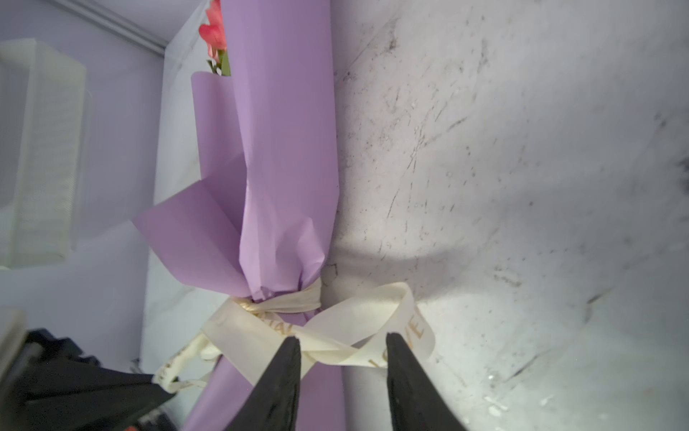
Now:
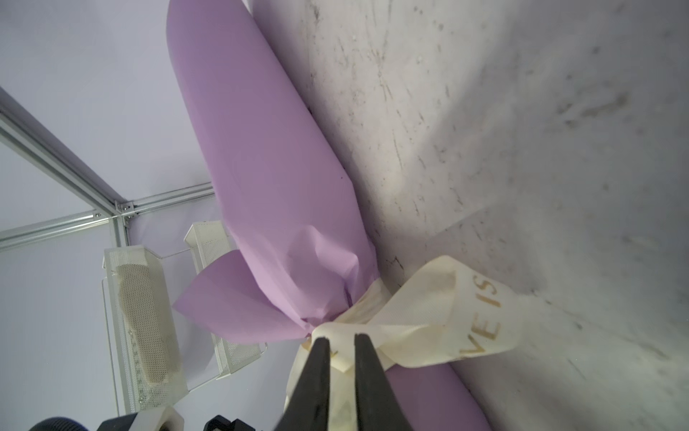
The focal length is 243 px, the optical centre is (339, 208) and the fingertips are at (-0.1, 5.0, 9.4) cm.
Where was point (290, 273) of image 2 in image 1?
[276, 248]
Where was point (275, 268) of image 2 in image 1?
[267, 239]
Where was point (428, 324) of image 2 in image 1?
[363, 330]
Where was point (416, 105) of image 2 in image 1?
[427, 194]
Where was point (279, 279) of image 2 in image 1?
[264, 249]
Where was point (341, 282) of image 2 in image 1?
[300, 269]
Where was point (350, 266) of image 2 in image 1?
[315, 262]
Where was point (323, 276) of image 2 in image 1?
[293, 260]
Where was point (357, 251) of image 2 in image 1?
[324, 253]
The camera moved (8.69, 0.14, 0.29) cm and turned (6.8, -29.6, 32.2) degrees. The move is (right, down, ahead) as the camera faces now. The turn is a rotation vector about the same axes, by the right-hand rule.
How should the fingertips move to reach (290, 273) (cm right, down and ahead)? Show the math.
In image 1: (276, 248)
Lens distortion: small
Corrected for the turn = (276, 248) rotated by (-6.8, 29.6, -32.2) degrees = (440, 272)
Shift in x = 440 − 290 = 150 px
Pixels from centre = 440 − 339 = 101 px
Depth = (focal length × move right − pixels from centre × move ahead) ÷ shift = (243 × 8.69 − 101 × 0.29) ÷ 150 = (2111.67 − 29.29) ÷ 150 = 2082.38 ÷ 150 = 13.9 cm
Right of the camera ≈ -2.8 cm
Down from the camera ≈ 3.5 cm
Offset = (right, down, depth) − fingertips = (-2.8, 3.5, 13.9) − (-0.1, 5.0, 9.4) = (-2.7, -1.5, 4.5) cm
Between the fingers? no
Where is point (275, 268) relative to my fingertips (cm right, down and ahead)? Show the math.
In image 1: (267, 239)
Lens distortion: small
Corrected for the turn = (267, 239) rotated by (-6.8, 29.6, -32.2) degrees = (426, 267)
Shift in x = 426 − 275 = 151 px
Pixels from centre = 426 − 339 = 87 px
Depth = (focal length × move right − pixels from centre × move ahead) ÷ shift = (243 × 8.69 − 87 × 0.29) ÷ 151 = (2111.67 − 25.23) ÷ 151 = 2086.44 ÷ 151 = 13.8 cm
Right of the camera ≈ -3.6 cm
Down from the camera ≈ 3.2 cm
Offset = (right, down, depth) − fingertips = (-3.6, 3.2, 13.8) − (-0.1, 5.0, 9.4) = (-3.5, -1.8, 4.4) cm
Between the fingers? no
